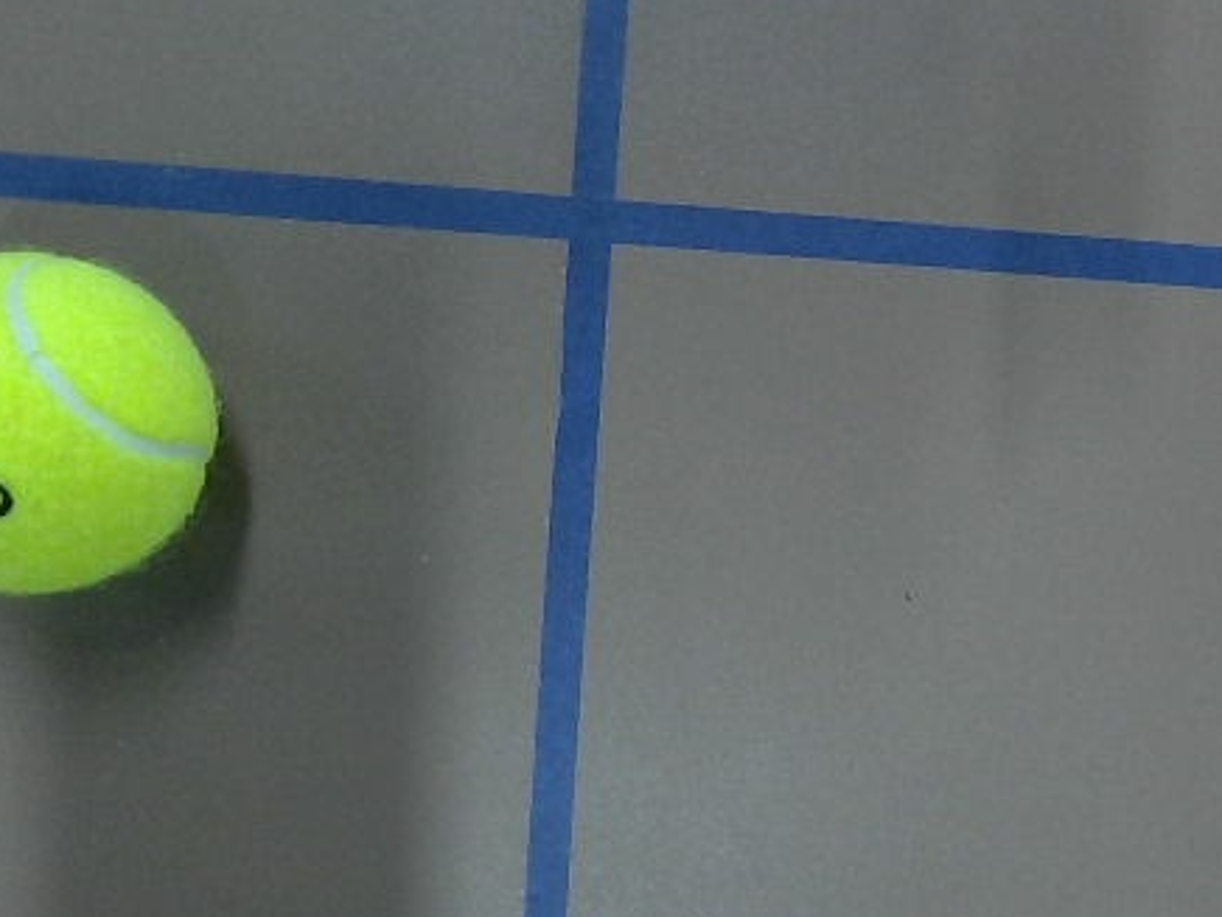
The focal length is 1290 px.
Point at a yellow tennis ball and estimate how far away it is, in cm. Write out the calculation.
Location: (32, 399)
Edge pixels: (33, 253), (33, 593)
Size in the image = 593 - 253 = 340 px
Actual size ≈ 6.7 cm
Distance = focal length × actual size / size in the image = 1290 × 6.7 / 340 = 25.4 cm
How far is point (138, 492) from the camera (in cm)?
25.2
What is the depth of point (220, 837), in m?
0.307
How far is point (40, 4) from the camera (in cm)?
29.1
